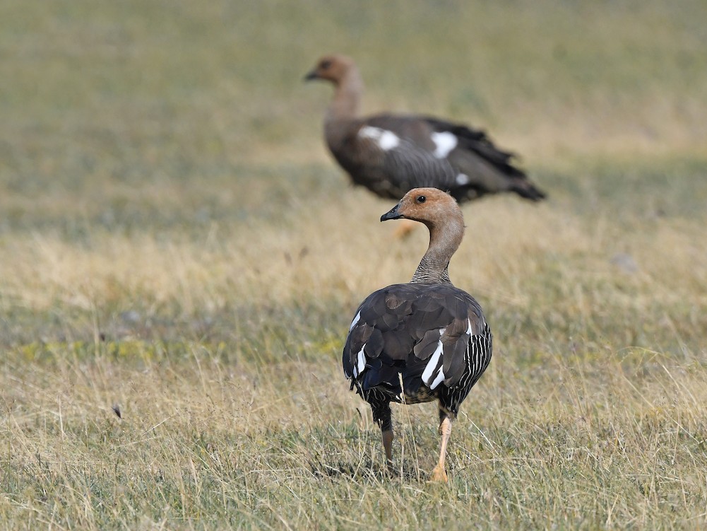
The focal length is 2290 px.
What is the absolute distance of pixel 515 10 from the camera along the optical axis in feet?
258

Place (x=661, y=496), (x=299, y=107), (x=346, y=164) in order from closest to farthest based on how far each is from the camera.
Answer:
(x=661, y=496), (x=346, y=164), (x=299, y=107)

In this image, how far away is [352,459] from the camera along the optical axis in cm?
1216

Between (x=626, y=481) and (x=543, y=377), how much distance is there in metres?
5.05

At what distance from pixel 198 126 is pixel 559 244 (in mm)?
31481

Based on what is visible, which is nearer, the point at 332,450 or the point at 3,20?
the point at 332,450

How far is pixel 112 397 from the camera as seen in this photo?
49.2 feet

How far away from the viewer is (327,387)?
15423 mm

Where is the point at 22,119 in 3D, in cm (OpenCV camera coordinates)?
(-825, -364, 5718)

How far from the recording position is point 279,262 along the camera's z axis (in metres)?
23.2

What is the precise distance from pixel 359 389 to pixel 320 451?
0.91 meters

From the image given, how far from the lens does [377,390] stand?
1132cm

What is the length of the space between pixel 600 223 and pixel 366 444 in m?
14.6

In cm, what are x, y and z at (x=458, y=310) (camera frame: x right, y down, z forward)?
(54, 24, 1194)

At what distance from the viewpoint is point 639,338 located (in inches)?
718

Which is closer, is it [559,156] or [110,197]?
[110,197]

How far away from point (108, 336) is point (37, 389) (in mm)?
4177

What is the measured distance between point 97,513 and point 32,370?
6.17 meters

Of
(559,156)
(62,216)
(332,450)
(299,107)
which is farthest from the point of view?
(299,107)

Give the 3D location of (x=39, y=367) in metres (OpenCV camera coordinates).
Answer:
(-2.33, 0.75, 17.03)

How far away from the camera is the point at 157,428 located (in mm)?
13382

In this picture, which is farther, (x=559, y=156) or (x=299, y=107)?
(x=299, y=107)

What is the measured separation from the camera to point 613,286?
852 inches
